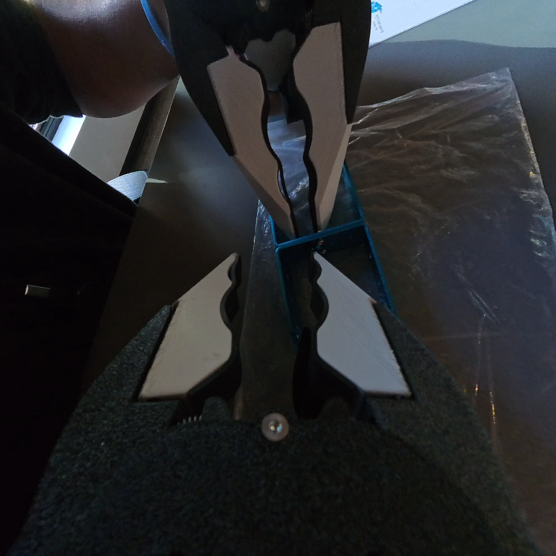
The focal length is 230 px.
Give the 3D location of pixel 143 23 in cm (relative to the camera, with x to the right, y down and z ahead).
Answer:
(-11.5, -21.7, 19.9)

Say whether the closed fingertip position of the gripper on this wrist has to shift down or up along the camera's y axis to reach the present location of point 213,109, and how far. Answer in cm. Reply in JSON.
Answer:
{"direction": "up", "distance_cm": 7.1}

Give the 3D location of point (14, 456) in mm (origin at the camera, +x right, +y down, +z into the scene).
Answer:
(-178, 120, 157)

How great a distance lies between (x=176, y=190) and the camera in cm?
23.2

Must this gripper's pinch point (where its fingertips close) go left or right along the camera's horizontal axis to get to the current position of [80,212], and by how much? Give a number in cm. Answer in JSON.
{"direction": "left", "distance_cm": 18.4}

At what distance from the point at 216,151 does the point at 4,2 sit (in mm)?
210

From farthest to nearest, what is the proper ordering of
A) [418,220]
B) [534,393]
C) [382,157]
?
[382,157] > [418,220] > [534,393]

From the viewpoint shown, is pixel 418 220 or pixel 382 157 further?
pixel 382 157

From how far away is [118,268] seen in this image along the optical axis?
0.739ft

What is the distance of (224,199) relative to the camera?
20.8 cm

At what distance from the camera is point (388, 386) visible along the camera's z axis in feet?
0.208

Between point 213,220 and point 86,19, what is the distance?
213 millimetres

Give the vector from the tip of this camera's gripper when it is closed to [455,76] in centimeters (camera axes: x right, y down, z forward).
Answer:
(13.0, -13.2, 1.8)

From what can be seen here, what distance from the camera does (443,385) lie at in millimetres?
64

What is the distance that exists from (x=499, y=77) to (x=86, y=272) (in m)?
0.351

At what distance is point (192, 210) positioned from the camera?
21.7 centimetres

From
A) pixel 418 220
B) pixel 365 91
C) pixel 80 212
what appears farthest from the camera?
pixel 80 212

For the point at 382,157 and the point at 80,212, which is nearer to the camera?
the point at 382,157

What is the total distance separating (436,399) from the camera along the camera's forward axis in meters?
0.060

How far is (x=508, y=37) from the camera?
165 millimetres

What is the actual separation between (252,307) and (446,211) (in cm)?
14.0

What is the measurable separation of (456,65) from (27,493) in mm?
437

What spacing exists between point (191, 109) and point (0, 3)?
0.523 ft

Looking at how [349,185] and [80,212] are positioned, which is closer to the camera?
[349,185]

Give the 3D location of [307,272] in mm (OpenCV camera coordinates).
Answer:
(21, -4, 162)

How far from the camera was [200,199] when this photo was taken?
0.218 metres

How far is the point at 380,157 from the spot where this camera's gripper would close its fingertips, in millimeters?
107
